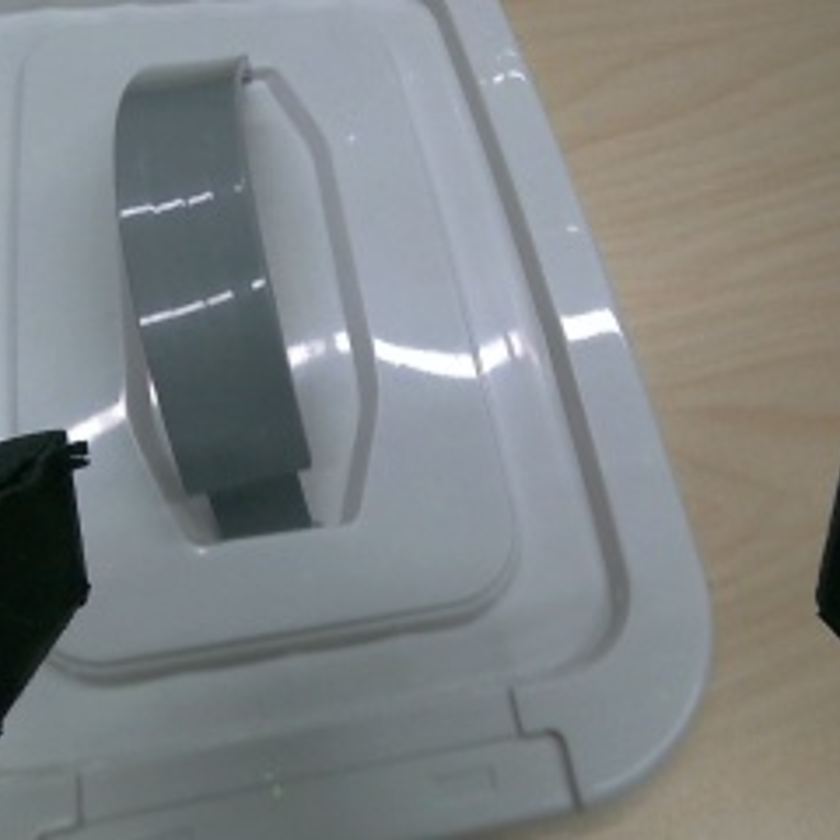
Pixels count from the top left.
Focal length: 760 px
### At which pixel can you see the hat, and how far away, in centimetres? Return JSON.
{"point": null, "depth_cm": null}

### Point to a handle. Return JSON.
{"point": [208, 299]}

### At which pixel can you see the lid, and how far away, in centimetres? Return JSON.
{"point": [477, 351], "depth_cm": 17}

